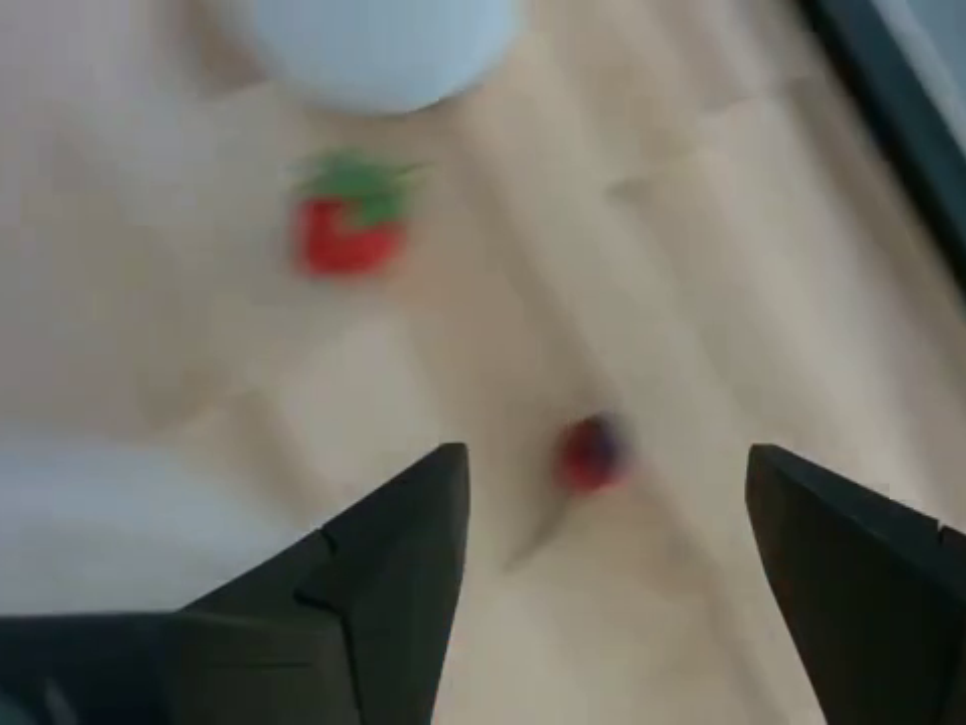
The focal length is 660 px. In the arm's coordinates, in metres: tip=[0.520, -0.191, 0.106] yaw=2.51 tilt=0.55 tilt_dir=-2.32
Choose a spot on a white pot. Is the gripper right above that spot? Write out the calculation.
White pot: pixel (377, 57)
Going straight down, the gripper lands at: (578, 477)
Gap right in the picture ≈ -0.061 m
Gap up in the picture ≈ 0.121 m
Picture right, in the arm's axes = (cos(yaw), sin(yaw)) = (cos(2.51), sin(2.51)) = (-0.807, 0.590)
Picture up, in the arm's axes = (-sin(yaw), cos(yaw)) = (-0.590, -0.807)
Move = gap right × picture right + gap up × picture up = -0.061 × (-0.807, 0.590) + 0.121 × (-0.590, -0.807) = (-0.022, -0.134) m
Target = tip + move = (0.520, -0.191) + (-0.022, -0.134) = (0.498, -0.325) m
Distance to move = √((-0.022)² + (-0.134)²) = 0.136 m
Lined up (within 0.02 m)? 0.136 ≥ 0.02, so no
